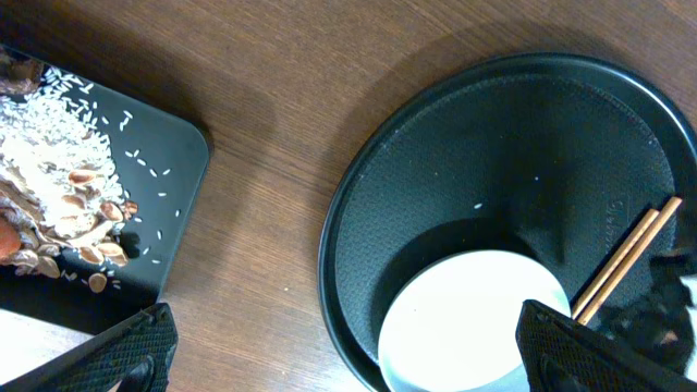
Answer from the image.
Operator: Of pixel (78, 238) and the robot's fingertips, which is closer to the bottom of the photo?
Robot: The robot's fingertips.
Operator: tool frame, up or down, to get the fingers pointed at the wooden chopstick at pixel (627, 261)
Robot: Down.
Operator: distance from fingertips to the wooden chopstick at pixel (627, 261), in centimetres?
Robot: 37.1 cm.
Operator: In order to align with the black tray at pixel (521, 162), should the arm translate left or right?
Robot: Right.
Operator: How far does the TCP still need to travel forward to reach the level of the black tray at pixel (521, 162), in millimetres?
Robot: 224 mm.
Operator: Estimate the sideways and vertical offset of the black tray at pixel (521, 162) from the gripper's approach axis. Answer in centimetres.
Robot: 15.2 cm to the right, then 3.9 cm down.
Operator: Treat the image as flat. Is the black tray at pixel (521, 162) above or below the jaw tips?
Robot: Above.
